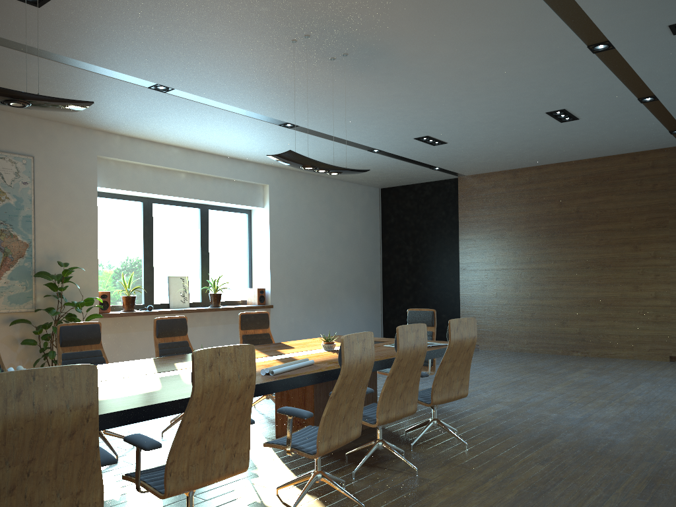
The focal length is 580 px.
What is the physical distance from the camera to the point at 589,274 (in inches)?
432

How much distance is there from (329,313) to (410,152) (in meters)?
4.02

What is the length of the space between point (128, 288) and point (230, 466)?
6.50 m

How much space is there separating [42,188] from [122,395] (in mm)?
5545

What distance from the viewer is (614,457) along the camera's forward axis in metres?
4.70

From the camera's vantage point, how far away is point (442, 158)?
35.2 feet

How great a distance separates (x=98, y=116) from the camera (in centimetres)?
779

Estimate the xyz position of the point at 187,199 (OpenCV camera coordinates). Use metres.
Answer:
(-2.58, -1.38, 9.99)

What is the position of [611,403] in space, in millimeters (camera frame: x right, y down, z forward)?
(3166, 1425, 6766)

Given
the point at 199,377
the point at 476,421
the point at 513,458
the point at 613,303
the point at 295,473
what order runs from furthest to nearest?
1. the point at 613,303
2. the point at 476,421
3. the point at 513,458
4. the point at 295,473
5. the point at 199,377

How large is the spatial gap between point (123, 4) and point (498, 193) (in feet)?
29.3

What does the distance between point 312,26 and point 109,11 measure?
170cm

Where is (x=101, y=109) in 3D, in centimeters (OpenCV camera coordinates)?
(-304, -219, 751)

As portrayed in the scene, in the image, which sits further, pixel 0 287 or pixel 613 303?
pixel 613 303

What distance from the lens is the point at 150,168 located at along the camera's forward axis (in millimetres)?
9309

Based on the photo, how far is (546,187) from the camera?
1145cm

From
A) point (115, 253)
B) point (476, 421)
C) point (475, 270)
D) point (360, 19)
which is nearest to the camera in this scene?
point (360, 19)

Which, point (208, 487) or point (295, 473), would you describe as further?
point (295, 473)

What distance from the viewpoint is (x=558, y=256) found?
445 inches

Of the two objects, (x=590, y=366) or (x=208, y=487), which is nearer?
(x=208, y=487)

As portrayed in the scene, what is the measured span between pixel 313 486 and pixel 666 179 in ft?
29.5

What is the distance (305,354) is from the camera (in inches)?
208

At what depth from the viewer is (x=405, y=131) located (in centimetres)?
881
